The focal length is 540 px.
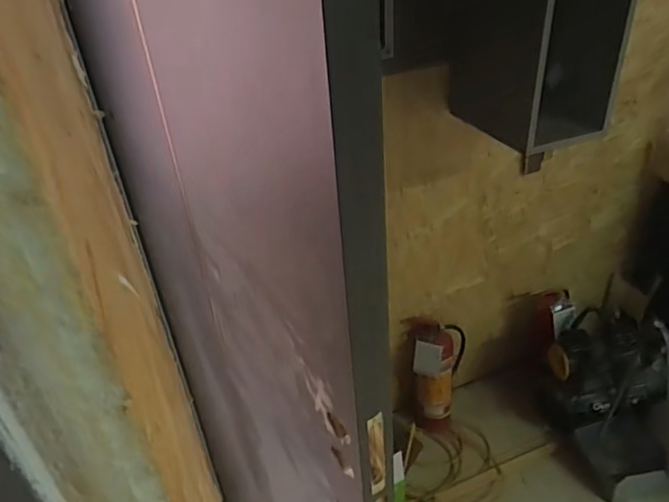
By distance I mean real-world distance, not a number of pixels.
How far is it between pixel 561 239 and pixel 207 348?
130.3 centimetres

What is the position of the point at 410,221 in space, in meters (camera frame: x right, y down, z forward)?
(0.223, -0.086, 1.571)

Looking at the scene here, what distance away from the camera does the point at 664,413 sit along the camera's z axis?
1.608 meters

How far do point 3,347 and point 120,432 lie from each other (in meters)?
0.038

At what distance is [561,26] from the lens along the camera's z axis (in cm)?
125.3

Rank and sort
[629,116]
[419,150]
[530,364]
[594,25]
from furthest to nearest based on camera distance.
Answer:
[530,364] → [629,116] → [419,150] → [594,25]

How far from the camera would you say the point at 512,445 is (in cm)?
175.0

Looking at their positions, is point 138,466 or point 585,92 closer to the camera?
point 138,466

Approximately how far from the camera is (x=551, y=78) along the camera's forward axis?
1315mm

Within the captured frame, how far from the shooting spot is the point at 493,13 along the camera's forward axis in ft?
3.955

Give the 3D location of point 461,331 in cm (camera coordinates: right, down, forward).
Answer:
(43.6, 27.6, 184.3)

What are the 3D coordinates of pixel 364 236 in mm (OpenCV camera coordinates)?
(23, -11, 417)

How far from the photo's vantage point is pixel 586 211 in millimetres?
1780

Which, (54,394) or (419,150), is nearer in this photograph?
(54,394)

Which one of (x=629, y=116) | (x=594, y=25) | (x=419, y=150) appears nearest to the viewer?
(x=594, y=25)

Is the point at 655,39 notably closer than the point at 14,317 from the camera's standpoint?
No

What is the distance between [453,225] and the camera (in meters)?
1.654

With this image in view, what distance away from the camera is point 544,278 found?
1.904 meters

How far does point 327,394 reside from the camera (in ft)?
1.859

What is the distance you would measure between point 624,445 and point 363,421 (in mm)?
1466

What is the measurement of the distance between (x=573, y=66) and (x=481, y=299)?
0.849 meters

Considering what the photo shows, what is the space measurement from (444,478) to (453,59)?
4.085 ft

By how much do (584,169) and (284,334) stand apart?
1.412 metres
